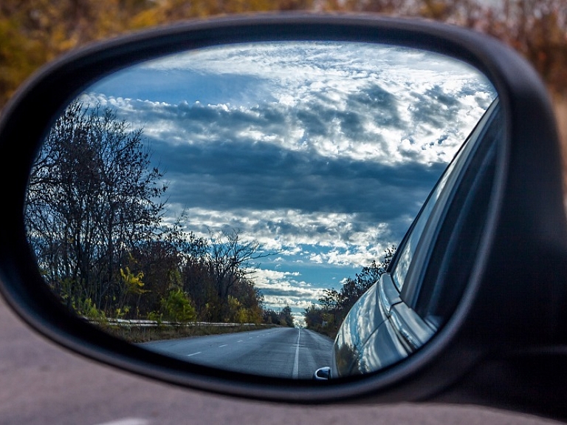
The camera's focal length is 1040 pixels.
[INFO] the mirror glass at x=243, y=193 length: 170 mm
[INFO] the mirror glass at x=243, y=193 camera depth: 361 mm
